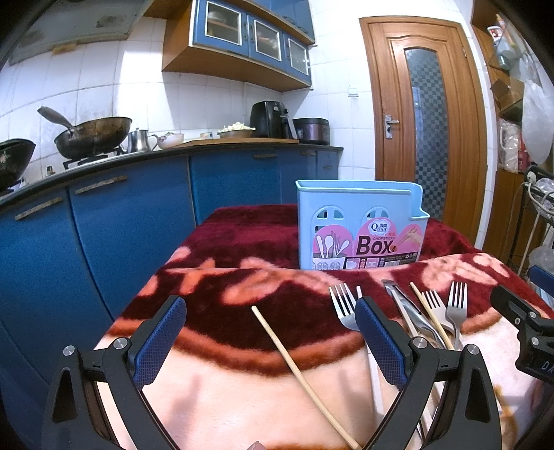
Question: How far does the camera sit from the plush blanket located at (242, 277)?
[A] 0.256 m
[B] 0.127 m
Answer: [A]

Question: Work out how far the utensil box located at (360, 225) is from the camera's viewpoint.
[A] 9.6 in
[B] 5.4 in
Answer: [A]

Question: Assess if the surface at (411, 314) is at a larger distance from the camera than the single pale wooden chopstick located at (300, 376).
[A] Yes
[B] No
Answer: [A]

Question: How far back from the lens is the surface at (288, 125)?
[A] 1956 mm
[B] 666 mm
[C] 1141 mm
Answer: [C]

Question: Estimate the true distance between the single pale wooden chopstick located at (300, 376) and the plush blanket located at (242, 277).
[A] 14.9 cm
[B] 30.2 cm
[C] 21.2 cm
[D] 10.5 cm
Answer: [A]

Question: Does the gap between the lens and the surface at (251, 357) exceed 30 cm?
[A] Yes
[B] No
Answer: [B]

